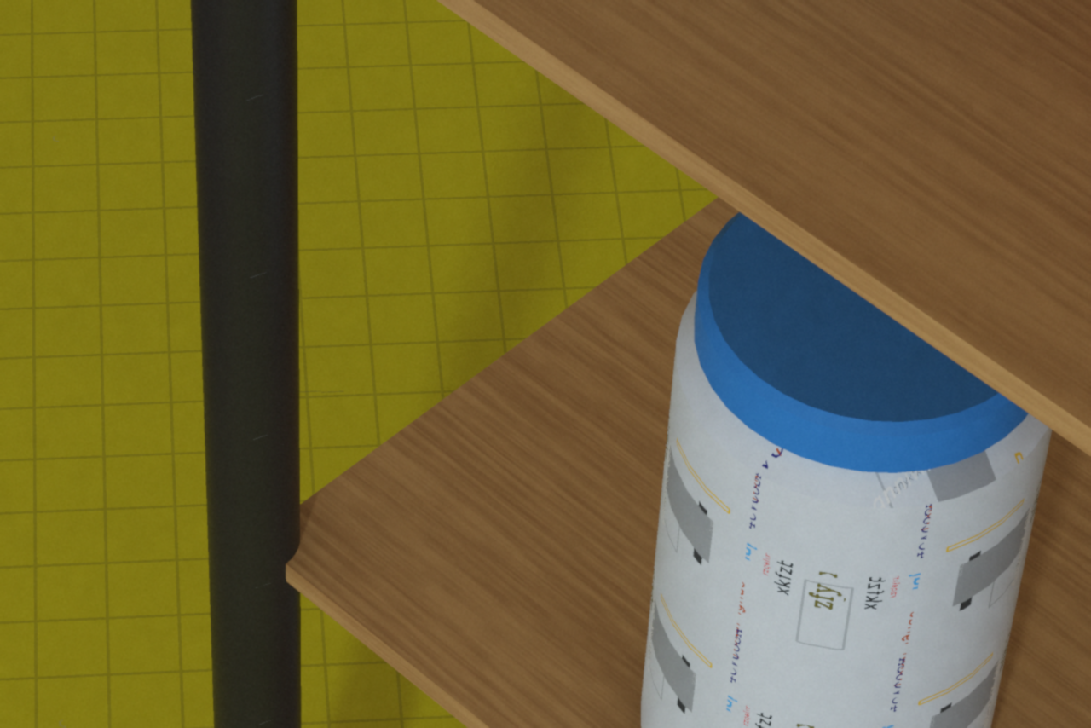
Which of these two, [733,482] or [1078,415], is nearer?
[1078,415]

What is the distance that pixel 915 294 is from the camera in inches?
28.02

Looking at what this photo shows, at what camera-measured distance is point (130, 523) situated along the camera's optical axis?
1.235m

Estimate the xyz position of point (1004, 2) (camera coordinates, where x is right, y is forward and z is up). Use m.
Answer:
(0.088, 0.764, 0.069)

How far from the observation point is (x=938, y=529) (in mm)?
802

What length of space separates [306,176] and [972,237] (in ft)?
2.096

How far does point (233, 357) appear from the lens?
88.4cm

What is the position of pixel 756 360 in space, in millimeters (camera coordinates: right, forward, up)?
(42, 791, 1)

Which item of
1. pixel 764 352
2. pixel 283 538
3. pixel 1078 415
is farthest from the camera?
pixel 283 538

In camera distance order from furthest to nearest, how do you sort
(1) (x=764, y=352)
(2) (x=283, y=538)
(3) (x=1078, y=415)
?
(2) (x=283, y=538) → (1) (x=764, y=352) → (3) (x=1078, y=415)

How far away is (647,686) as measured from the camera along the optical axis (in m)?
0.892

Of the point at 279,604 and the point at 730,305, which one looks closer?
the point at 730,305

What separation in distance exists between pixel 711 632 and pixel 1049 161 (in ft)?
0.503

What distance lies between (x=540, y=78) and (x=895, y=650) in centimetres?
57.5

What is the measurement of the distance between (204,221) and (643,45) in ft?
0.468

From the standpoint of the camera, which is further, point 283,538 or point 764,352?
point 283,538

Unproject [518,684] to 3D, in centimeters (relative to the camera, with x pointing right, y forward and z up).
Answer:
(-0.6, 92.0, -7.4)

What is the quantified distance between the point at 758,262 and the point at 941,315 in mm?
105

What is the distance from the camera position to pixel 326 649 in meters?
1.206

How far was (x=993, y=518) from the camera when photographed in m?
0.810

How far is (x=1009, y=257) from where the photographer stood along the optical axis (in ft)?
2.358

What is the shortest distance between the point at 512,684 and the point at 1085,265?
24.5 cm

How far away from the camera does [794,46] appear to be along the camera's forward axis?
75.4cm
